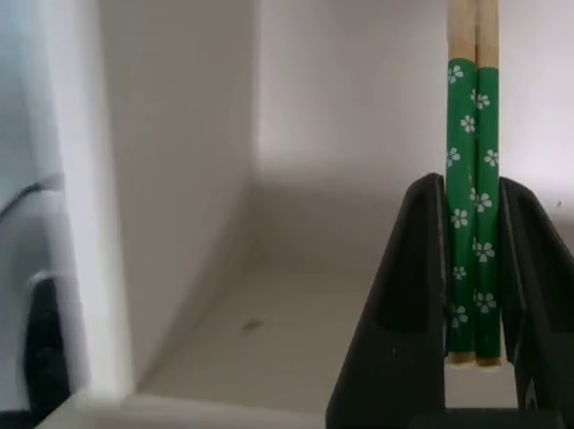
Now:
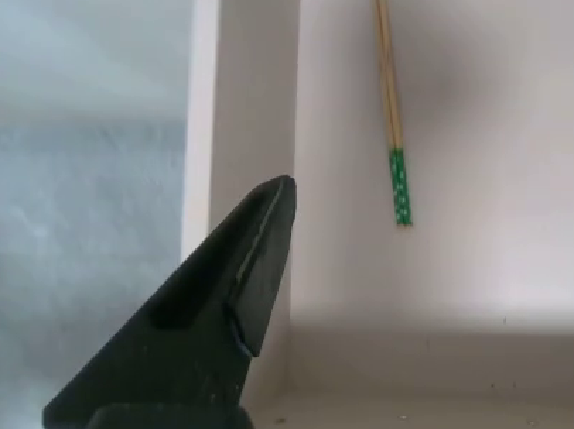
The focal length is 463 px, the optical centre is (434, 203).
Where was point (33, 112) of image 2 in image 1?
out of view
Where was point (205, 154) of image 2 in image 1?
out of view
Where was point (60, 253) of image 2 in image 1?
out of view
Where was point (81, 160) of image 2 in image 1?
out of view
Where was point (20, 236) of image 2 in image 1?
out of view
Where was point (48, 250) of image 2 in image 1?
out of view
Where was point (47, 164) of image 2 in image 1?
out of view
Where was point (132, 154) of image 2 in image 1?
out of view
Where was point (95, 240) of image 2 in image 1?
out of view
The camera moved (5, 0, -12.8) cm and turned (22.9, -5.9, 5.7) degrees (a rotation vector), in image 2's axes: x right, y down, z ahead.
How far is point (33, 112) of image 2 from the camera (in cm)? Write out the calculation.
Same point in image 1: out of view, so can't triangulate
Depth by eye ≈ 65.0 cm
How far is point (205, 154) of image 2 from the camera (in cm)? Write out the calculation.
Same point in image 1: out of view, so can't triangulate
Depth by eye ≈ 32.7 cm
